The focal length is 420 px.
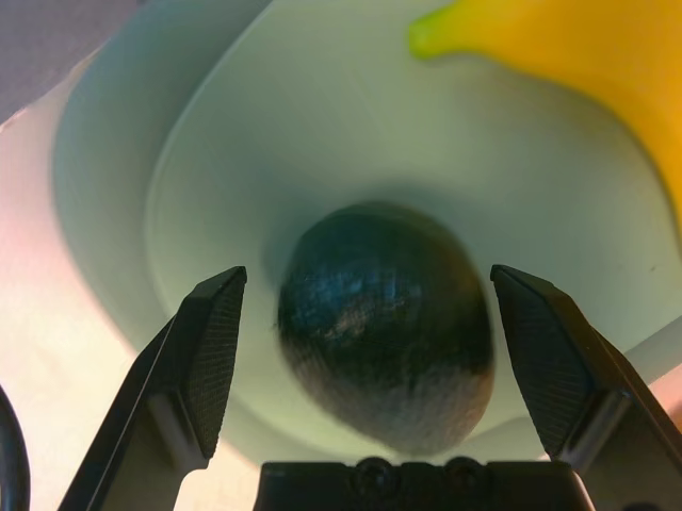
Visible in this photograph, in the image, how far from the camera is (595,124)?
0.443 feet

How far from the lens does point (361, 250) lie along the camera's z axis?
0.118 metres

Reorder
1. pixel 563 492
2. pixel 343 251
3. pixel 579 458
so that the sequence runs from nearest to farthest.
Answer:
1. pixel 563 492
2. pixel 579 458
3. pixel 343 251

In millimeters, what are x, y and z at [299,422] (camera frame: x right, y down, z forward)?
(-16, 75, 188)

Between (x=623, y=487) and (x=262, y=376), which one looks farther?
(x=262, y=376)

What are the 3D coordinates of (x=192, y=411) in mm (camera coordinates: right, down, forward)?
(-29, 31, 83)

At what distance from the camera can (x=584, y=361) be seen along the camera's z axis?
0.081 metres

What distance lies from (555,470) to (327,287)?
7.0 centimetres

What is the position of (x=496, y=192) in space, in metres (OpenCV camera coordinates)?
(0.057, -0.022, 0.147)

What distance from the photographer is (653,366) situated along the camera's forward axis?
154 millimetres

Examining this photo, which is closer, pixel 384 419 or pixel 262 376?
pixel 384 419

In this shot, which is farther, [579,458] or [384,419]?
[384,419]

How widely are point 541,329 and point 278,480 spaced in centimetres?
6.8

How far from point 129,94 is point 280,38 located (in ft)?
0.181

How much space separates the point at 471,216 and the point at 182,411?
11.4 cm

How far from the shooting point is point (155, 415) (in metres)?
0.078

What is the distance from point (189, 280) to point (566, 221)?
0.141m

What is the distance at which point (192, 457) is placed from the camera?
9.0cm

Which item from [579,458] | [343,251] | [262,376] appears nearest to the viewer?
[579,458]

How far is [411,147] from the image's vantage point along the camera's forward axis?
14.5 centimetres

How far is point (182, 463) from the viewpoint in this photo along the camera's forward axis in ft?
0.292

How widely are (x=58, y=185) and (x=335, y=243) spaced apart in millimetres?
106

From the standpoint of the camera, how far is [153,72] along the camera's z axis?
0.458 ft
